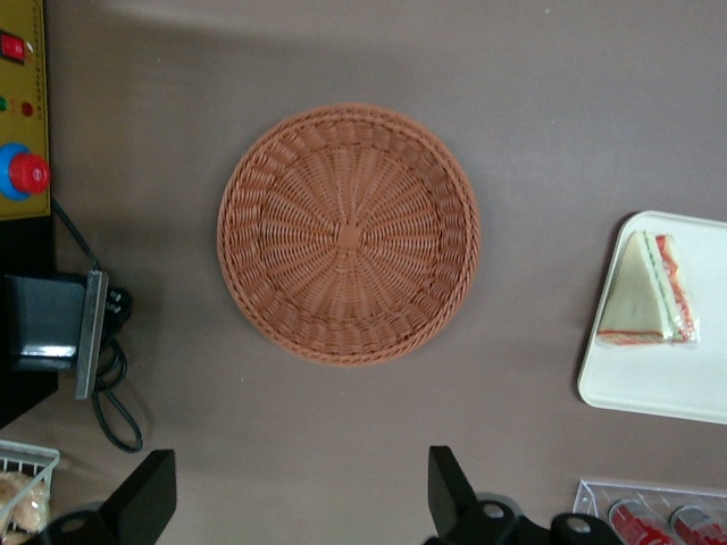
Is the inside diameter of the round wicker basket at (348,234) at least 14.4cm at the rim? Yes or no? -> Yes.
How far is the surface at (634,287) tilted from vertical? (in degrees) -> 5 degrees.
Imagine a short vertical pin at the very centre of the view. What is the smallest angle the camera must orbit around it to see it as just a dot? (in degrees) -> 12 degrees.
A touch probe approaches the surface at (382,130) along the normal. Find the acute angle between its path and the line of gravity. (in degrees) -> 56 degrees.
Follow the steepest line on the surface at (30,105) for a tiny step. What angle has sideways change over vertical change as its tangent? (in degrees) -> 1 degree.
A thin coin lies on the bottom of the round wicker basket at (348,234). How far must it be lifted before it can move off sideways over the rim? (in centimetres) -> 4.5cm.
